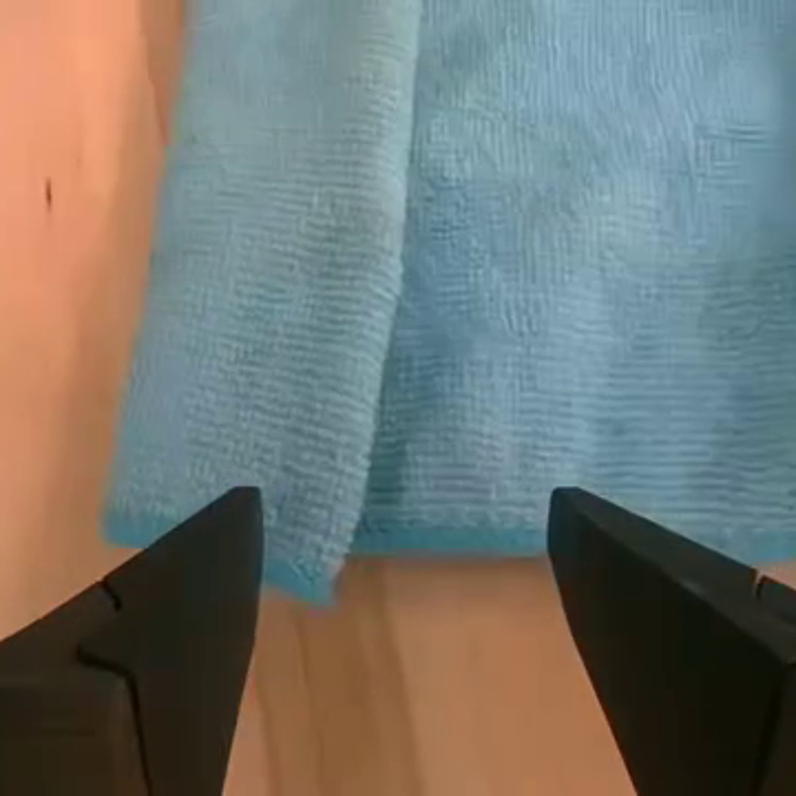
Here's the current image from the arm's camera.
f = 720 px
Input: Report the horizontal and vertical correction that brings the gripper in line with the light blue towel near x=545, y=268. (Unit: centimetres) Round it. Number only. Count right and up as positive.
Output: [3, 3]
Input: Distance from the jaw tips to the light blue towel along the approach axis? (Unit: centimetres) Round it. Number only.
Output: 4
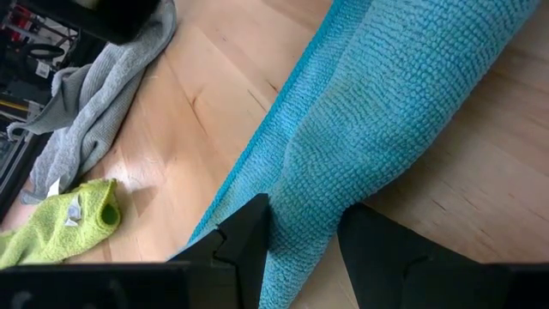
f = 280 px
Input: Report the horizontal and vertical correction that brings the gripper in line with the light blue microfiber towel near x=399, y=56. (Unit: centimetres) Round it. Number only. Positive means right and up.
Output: [3, 6]
